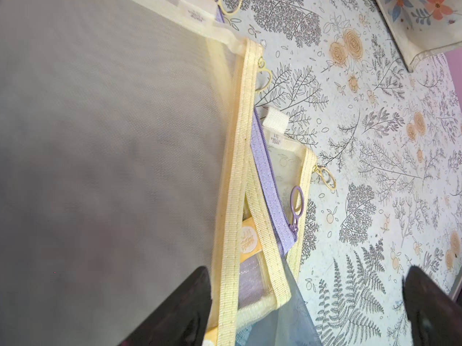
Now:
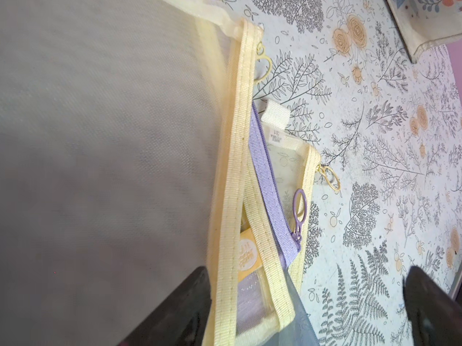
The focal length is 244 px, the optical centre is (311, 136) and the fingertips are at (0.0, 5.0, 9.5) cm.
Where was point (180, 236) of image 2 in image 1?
[189, 222]
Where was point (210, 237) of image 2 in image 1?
[217, 221]
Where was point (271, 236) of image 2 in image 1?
[269, 225]
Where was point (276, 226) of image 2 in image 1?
[274, 217]
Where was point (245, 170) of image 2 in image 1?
[247, 167]
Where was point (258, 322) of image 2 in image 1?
[258, 299]
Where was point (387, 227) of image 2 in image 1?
[384, 227]
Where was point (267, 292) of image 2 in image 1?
[265, 273]
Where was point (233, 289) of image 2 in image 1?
[235, 266]
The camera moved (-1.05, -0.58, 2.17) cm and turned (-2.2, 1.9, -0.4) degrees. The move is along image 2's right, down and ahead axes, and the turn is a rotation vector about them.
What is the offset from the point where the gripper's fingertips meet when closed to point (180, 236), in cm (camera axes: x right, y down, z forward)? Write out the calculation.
In image 1: (189, 222)
Lens distortion: small
Without the rotation = (189, 222) rotated by (2.2, -1.9, 0.4) degrees = (180, 212)
Parallax in y = 212 - 236 = -24 px
Pixels from centre = 212 - 136 = 76 px
Depth = (focal length * move down - pixels from centre * move ahead) / parallax = (244 * (-0.58) - 76 * 2.17) / (-24) = (-141.52 - 164.92) / (-24) = -306.44 / (-24) = 12.8 cm
Right of the camera: about -6.9 cm
Down from the camera: about 4.9 cm
Offset = (right, down, depth) - fingertips = (-6.9, 4.9, 12.8) - (0.0, 5.0, 9.5) = (-6.9, -0.1, 3.3) cm
Between the fingers? no
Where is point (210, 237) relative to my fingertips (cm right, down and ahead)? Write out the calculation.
In image 1: (217, 221)
Lens distortion: small
Without the rotation = (217, 221) rotated by (2.2, -1.9, 0.4) degrees = (208, 211)
Parallax in y = 211 - 237 = -26 px
Pixels from centre = 211 - 136 = 75 px
Depth = (focal length * move down - pixels from centre * move ahead) / parallax = (244 * (-0.58) - 75 * 2.17) / (-26) = (-141.52 - 162.75) / (-26) = -304.27 / (-26) = 11.7 cm
Right of the camera: about -4.8 cm
Down from the camera: about 4.5 cm
Offset = (right, down, depth) - fingertips = (-4.8, 4.5, 11.7) - (0.0, 5.0, 9.5) = (-4.8, -0.5, 2.2) cm
Between the fingers? no
